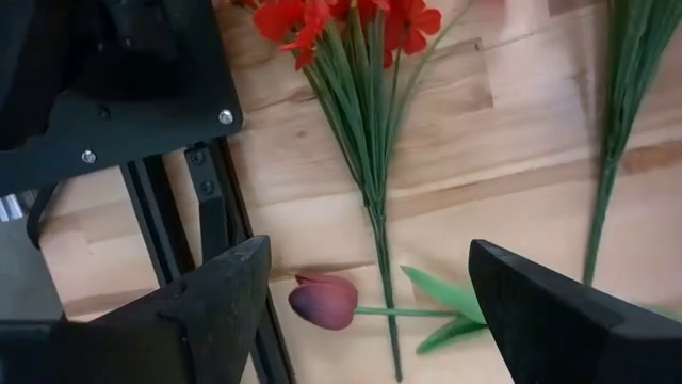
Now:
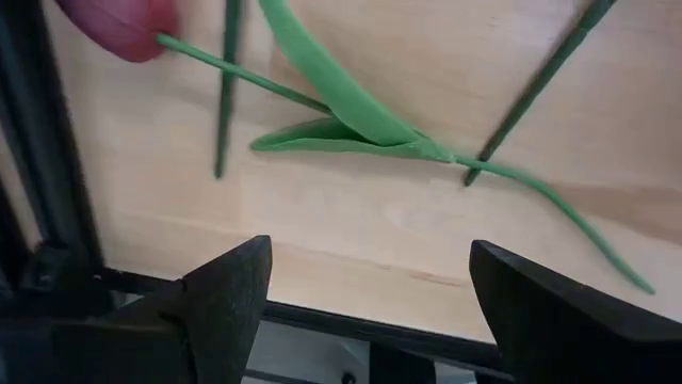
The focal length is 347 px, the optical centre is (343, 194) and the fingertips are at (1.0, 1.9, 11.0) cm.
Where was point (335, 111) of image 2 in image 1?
[468, 314]
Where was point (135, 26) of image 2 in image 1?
[344, 313]
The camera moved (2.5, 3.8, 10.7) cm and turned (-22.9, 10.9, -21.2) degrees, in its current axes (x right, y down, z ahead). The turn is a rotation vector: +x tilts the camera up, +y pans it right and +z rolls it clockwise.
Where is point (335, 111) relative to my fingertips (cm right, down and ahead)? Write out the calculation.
Same point in image 1: (468, 314)
Lens distortion: small
With the camera's turn undone = (468, 314) rotated by (22.9, -10.9, 21.2) degrees = (370, 193)
Disparity in y = 193 - 111 = 82 px
Pixels from centre = 193 - 194 = -1 px
Depth = (focal length * move down - pixels from centre * move ahead) / disparity = (347 * 3.8 - (-1) * 10.7) / 82 = (1318.6 - (-10.7)) / 82 = 1329.3 / 82 = 16.2 cm
Right of the camera = (x - centre x) * depth / focal length = (335 - 343) * 16.2 / 347 = -0.4 cm
Down from the camera = (y - centre y) * depth / focal length = (111 - 194) * 16.2 / 347 = -3.9 cm
From the fingertips = (right, down, depth) - fingertips = (-0.4, -3.9, 16.2) - (1.0, 1.9, 11.0) = (-1.4, -5.8, 5.2) cm
If I closed now, would that point be between the fingertips? no
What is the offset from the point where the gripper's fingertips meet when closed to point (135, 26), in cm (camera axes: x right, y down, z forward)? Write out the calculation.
Same point in image 1: (344, 313)
Lens distortion: small
With the camera's turn undone = (344, 313) rotated by (22.9, -10.9, 21.2) degrees = (262, 154)
Disparity in y = 154 - 26 = 128 px
Pixels from centre = 154 - 194 = -40 px
Depth = (focal length * move down - pixels from centre * move ahead) / disparity = (347 * 3.8 - (-40) * 10.7) / 128 = (1318.6 - (-428)) / 128 = 1746.6 / 128 = 13.6 cm
Right of the camera: about -8.2 cm
Down from the camera: about -6.8 cm
From the fingertips = (right, down, depth) - fingertips = (-8.2, -6.8, 13.6) - (1.0, 1.9, 11.0) = (-9.2, -8.7, 2.6) cm
If I closed now, would that point be between the fingertips? no
